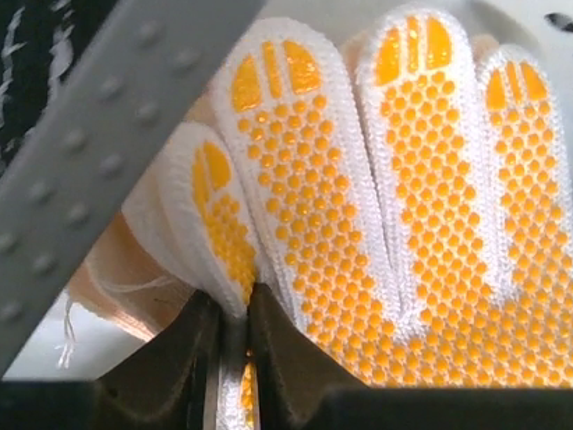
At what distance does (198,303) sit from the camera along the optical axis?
12.0 cm

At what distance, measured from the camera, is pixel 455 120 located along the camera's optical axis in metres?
0.15

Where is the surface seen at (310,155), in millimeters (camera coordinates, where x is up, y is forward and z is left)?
(15, 145, -6)

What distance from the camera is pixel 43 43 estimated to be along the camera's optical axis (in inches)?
4.75

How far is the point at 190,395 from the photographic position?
74 mm

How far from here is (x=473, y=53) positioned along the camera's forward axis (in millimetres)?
148

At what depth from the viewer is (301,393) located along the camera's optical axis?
75 millimetres

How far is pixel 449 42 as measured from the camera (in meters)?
0.14

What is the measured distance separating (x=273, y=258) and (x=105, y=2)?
0.07 metres

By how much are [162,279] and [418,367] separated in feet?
0.24

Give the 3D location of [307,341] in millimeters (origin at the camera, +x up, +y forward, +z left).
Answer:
(-23, 99, -4)

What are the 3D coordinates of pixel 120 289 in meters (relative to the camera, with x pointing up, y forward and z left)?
(-0.020, 0.142, 0.044)

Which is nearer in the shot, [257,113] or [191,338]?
[191,338]

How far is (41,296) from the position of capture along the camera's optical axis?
98 millimetres

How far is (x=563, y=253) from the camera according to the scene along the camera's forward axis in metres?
0.16

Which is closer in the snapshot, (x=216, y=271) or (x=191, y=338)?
(x=191, y=338)

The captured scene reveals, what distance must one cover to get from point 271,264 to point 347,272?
0.067 ft

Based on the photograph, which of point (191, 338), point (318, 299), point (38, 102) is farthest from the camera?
point (318, 299)

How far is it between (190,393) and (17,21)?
0.304 feet

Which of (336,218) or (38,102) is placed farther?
(336,218)

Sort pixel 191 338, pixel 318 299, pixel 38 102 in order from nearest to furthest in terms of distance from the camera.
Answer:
pixel 191 338
pixel 38 102
pixel 318 299

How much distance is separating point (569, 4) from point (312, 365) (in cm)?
12.0
